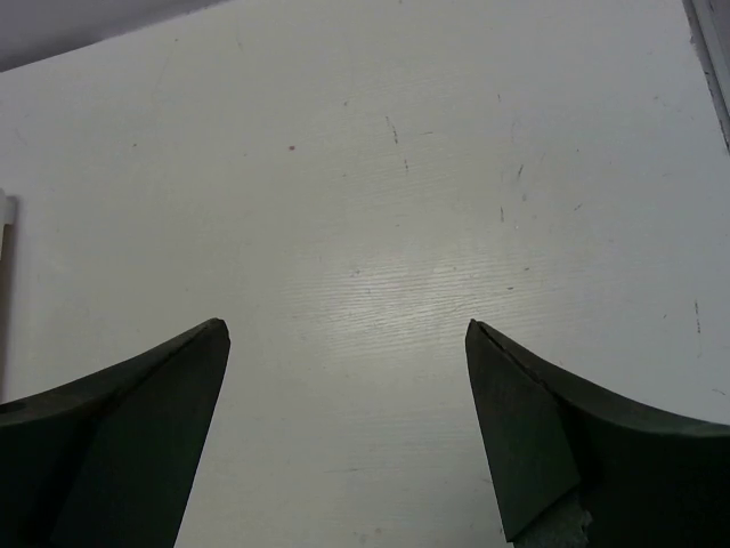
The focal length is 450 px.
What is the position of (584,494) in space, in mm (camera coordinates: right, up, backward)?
(35, -34, -71)

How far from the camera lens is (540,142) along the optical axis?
40.8 cm

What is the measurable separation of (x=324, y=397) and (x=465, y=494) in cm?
14.6

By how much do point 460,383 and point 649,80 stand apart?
0.318 meters

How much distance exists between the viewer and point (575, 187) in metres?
0.392

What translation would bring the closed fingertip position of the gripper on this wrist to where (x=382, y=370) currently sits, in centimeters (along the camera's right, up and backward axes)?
(2.2, -6.4, -25.3)

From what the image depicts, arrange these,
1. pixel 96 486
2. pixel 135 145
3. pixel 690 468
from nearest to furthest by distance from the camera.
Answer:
pixel 690 468, pixel 96 486, pixel 135 145

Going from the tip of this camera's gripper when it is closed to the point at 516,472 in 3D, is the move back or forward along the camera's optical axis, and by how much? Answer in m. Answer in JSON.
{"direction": "back", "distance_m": 0.047}

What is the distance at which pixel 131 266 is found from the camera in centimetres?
49.7

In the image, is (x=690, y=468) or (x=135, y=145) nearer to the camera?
(x=690, y=468)

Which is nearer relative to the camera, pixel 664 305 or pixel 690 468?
pixel 690 468

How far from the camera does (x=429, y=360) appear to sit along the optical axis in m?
0.394

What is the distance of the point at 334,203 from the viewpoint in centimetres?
44.9

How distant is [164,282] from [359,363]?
0.772 feet

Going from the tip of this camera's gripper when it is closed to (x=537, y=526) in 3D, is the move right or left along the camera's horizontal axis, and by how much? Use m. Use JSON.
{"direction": "right", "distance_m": 0.042}

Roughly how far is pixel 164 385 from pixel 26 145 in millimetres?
651

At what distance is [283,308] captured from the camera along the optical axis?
439 mm

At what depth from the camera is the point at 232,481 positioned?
16.40 inches

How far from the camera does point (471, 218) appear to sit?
0.410 m

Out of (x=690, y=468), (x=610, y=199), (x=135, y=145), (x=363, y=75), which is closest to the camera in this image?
(x=690, y=468)

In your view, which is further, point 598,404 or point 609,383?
point 609,383

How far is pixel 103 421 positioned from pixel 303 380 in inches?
13.66

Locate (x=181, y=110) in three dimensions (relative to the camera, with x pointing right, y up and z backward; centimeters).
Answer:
(-21.7, 20.2, -52.4)

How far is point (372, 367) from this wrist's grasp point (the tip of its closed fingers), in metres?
0.263

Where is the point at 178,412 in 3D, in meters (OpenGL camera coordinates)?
(-0.047, -0.033, -0.111)

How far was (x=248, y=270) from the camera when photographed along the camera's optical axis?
458mm

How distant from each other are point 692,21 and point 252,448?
0.561m
